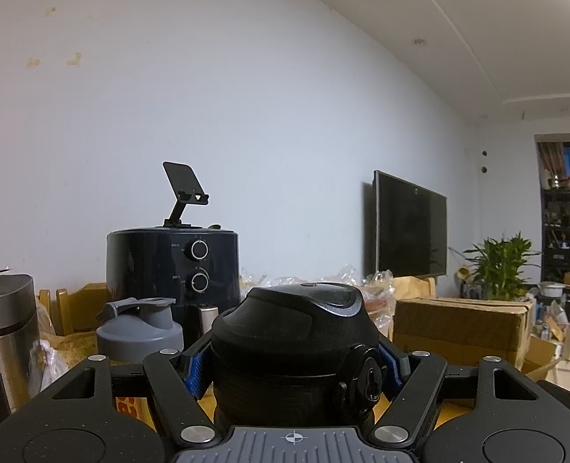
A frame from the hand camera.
What's the distance to the spot at (502, 86) from the camera position? Roughly is fine. Reply in plain English.
The depth is 208 centimetres.
Is the spot at (475, 424) set back farther from the camera than the spot at (439, 348)? (Y/N)
N.
What's the depth of the spot at (137, 66) in this frame? Roughly is fine. Reply in plain English.
Maybe 90 centimetres.
Give me the range from the camera to the spot at (404, 433). Roughly is fine. Reply in plain English.
Roughly 6 centimetres from the viewpoint.
Not the pixel distance, the real one: how far is the spot at (439, 348) from the spot at (404, 433)? Roughly is fine. Reply in plain English.
Estimated: 51 centimetres.
How far from the camera would you say the spot at (109, 52) is? Roughly is fine. Reply in plain English.
Estimated at 83 centimetres.
Depth of the spot at (102, 143) from the viewer? Roughly is fine. Reply in plain English.
About 84 centimetres from the camera.
